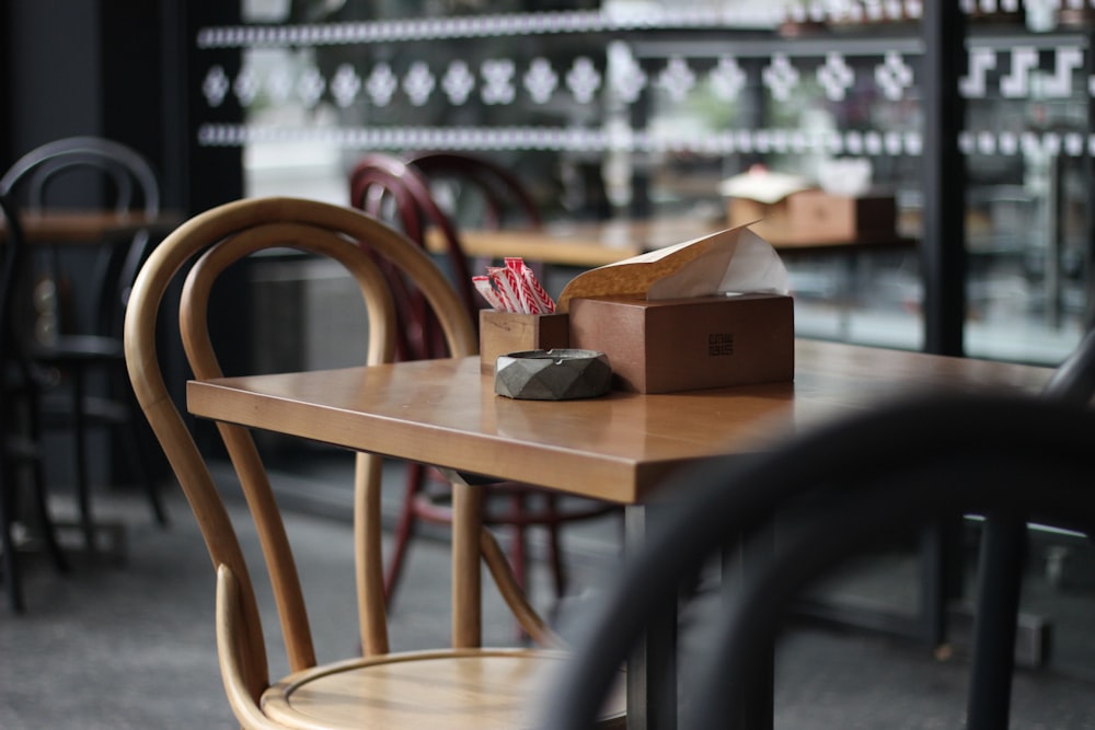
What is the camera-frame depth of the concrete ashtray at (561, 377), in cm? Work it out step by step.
Edges: (494, 374), (613, 374)
Actual size across the view ≈ 11.4 cm
Apparent size = 613 − 494 = 119 px
Focal length ≈ 3120 px
Depth = focal length × actual size / apparent size = 3120 × 11.4 / 119 = 298.9 cm
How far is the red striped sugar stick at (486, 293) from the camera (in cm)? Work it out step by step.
Edges: (478, 275), (498, 311)
Actual size across the view ≈ 4.1 cm
Apparent size = √((498 − 478)² + (311 − 275)²) = 41 px
Depth = focal length × actual size / apparent size = 3120 × 4.1 / 41 = 312.0 cm
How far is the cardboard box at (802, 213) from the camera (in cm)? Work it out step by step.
Edges: (727, 219), (897, 214)
Actual size across the view ≈ 27.8 cm
Apparent size = √((897 − 727)² + (219 − 214)²) = 170 px
Depth = focal length × actual size / apparent size = 3120 × 27.8 / 170 = 510.2 cm
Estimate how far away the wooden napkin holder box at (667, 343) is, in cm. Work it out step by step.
Edges: (571, 345), (794, 341)
Actual size across the view ≈ 21.7 cm
Apparent size = √((794 − 571)² + (345 − 341)²) = 223 px
Depth = focal length × actual size / apparent size = 3120 × 21.7 / 223 = 303.6 cm
